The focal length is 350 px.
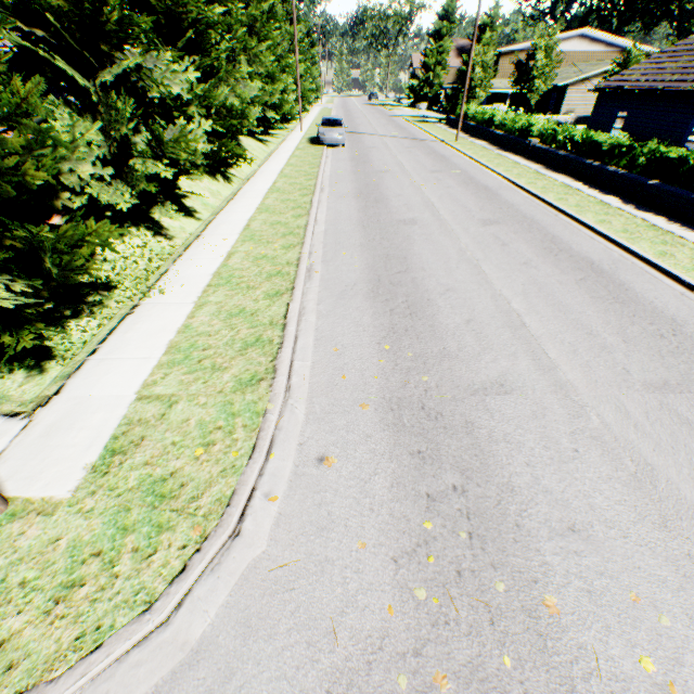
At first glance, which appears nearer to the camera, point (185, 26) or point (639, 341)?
point (639, 341)

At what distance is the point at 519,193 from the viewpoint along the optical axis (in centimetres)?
1455

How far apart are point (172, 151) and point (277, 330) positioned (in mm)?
5902

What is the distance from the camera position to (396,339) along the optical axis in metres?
6.26

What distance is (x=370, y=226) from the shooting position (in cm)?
1116

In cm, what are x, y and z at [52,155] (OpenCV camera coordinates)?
(-444, -289, 523)

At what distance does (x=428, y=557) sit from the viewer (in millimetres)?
3375

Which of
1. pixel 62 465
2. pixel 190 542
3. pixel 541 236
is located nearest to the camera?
pixel 190 542

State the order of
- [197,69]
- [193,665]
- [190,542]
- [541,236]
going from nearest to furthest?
[193,665]
[190,542]
[541,236]
[197,69]

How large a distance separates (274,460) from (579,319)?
6337 millimetres

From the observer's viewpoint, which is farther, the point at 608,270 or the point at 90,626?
the point at 608,270

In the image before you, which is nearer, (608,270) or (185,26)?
(608,270)

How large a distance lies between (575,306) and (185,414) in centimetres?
758

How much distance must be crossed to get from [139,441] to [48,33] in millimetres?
8636

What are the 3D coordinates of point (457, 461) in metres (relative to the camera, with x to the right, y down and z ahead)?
(1.35, 1.40, 4.26)

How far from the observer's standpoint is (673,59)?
52.7 ft

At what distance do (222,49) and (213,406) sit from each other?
14598 mm

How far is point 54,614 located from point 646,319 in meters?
9.68

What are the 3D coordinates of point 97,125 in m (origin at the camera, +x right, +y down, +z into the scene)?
(-3.92, -3.47, 5.44)

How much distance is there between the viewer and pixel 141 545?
133 inches

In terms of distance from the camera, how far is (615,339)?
6281mm

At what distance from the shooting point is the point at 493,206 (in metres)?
13.0

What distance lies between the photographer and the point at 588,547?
3465 mm
